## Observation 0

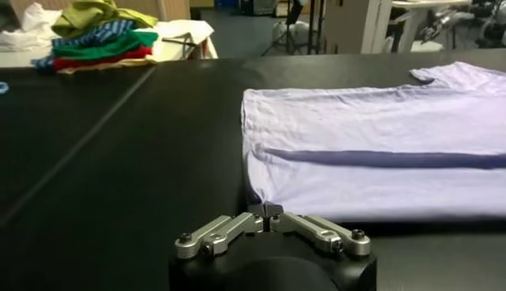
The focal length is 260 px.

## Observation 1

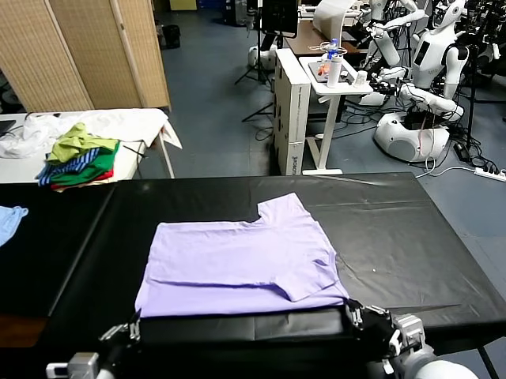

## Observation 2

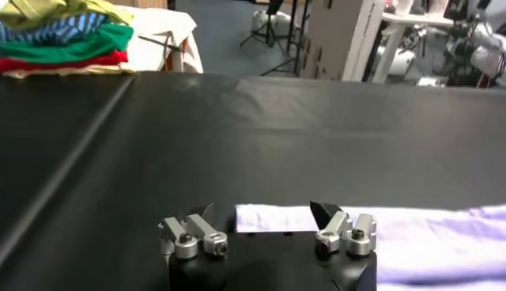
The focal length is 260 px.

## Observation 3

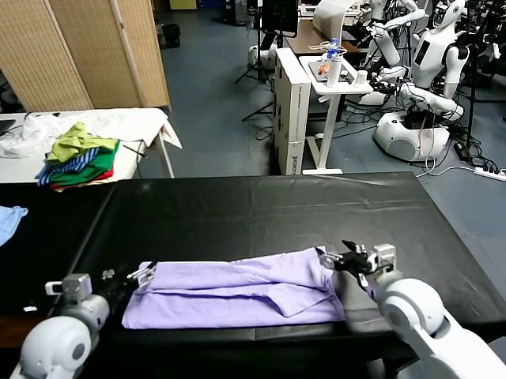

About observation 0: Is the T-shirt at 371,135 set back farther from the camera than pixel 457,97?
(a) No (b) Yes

a

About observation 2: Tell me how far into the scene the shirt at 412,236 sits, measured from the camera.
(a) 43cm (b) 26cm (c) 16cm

b

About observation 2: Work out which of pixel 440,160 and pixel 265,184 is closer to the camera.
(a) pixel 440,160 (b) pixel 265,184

b

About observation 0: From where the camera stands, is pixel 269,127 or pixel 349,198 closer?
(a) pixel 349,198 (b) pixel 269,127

a

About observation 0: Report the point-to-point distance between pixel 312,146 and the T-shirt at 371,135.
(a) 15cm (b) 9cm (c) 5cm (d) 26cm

b

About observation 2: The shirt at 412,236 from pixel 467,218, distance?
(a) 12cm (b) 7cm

b

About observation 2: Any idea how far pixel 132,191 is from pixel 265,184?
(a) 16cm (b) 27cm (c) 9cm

a

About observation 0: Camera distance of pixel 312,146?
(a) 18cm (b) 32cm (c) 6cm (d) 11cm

b

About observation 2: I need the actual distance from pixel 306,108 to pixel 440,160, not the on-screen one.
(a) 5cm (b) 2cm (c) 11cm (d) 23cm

d

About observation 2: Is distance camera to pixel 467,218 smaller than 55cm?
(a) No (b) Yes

b

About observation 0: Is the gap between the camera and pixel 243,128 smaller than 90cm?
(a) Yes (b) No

a

